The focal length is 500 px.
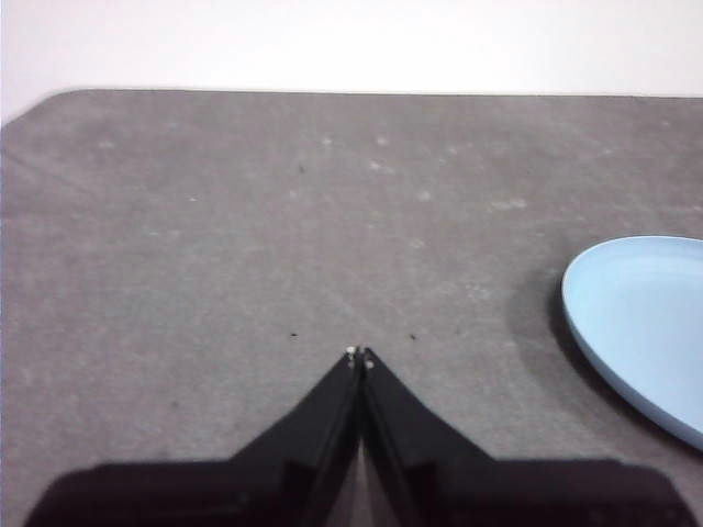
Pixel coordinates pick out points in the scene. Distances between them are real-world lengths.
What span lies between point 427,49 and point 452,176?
300mm

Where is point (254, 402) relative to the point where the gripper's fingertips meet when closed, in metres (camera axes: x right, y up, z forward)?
(-0.054, -0.044, 0.125)

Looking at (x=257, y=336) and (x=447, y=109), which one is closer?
(x=257, y=336)

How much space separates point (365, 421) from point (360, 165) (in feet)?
1.42

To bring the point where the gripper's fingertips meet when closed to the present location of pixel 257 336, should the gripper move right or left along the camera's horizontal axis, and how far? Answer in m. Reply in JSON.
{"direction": "left", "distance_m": 0.061}

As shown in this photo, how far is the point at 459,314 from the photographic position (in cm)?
32.4

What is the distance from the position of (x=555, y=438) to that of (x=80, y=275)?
31.1cm

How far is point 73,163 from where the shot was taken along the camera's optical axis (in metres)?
0.49

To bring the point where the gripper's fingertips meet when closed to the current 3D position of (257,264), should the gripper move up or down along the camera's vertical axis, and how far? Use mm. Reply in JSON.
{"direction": "up", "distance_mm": 27}

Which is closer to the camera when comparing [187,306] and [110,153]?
[187,306]

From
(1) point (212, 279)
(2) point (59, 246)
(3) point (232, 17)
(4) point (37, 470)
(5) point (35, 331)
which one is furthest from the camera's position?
(3) point (232, 17)

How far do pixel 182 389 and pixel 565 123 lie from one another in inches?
23.09

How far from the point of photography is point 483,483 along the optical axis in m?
0.05

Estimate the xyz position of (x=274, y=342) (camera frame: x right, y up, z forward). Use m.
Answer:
(-0.051, -0.046, 0.295)

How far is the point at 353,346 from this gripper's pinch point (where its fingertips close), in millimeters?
164

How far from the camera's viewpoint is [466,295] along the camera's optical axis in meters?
0.34

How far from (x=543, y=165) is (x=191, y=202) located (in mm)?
363

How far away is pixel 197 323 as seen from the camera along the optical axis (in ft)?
1.00

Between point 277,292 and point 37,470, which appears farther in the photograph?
point 277,292

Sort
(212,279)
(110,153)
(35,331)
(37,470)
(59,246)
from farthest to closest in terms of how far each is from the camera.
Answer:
(110,153)
(59,246)
(212,279)
(35,331)
(37,470)

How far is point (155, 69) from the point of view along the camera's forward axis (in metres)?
0.70

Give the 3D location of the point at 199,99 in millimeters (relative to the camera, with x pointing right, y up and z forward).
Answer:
(-217, 223, 675)

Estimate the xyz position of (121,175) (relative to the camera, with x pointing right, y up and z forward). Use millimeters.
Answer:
(-226, 84, 474)

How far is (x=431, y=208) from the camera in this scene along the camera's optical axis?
17.62 inches

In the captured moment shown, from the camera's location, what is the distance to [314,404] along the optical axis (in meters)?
0.10

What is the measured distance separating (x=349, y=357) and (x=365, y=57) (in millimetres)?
670

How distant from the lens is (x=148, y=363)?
0.908 feet
